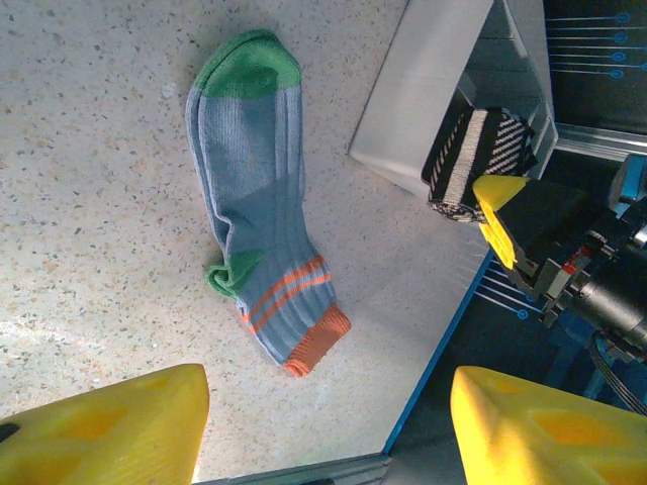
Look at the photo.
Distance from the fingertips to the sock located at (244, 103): 8.1 inches.
